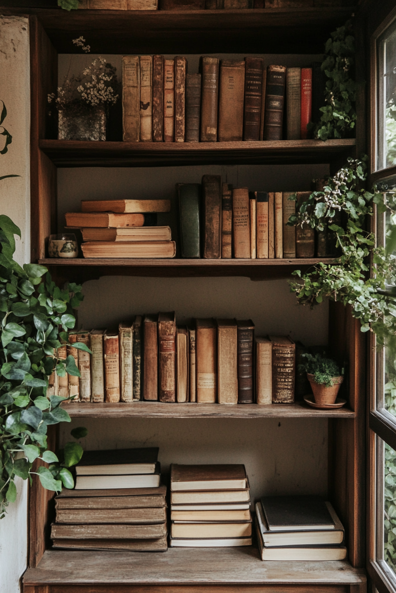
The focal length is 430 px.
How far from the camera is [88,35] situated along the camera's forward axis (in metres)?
1.48

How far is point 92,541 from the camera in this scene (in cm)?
149

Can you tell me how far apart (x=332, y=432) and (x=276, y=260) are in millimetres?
763

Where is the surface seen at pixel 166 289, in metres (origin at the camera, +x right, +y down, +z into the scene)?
(-0.12, -0.03, 1.69)

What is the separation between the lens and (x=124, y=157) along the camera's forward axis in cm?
155

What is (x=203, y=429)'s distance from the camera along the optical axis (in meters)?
1.71

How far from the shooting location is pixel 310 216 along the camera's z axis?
137cm

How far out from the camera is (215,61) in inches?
54.2

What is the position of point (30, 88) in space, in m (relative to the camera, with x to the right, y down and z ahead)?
(-0.54, -0.68, 1.39)

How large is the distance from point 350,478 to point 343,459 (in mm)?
99

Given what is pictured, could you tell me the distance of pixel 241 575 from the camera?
1.37 metres

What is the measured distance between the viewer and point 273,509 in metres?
1.55

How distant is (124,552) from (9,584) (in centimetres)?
36

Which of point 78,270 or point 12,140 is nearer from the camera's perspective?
point 12,140

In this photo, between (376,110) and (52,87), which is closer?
(376,110)

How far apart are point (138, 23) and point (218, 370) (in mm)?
1179

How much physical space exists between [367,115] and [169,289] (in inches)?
35.7

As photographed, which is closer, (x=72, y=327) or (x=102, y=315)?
(x=72, y=327)

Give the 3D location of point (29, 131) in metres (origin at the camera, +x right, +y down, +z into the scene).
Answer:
(-0.54, -0.53, 1.39)

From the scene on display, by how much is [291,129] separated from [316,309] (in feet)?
2.20

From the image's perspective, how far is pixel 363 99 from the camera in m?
1.34
